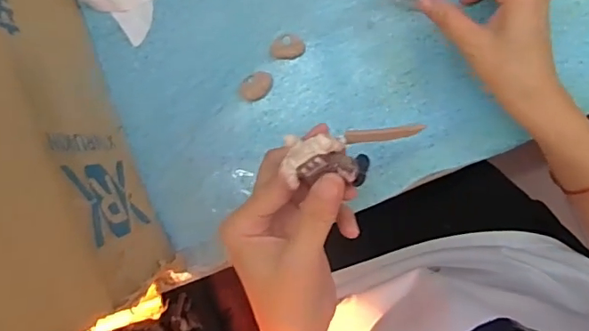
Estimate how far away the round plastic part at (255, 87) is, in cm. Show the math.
Edges: (239, 86), (272, 86)
Physical size ~ 2.5 cm
Size in pixels = 272 - 239 = 33 px
Focal length ~ 510 px
Distance from the camera = focal length * physical size / size in pixels = 510 * 2.5 / 33 = 38.6 cm
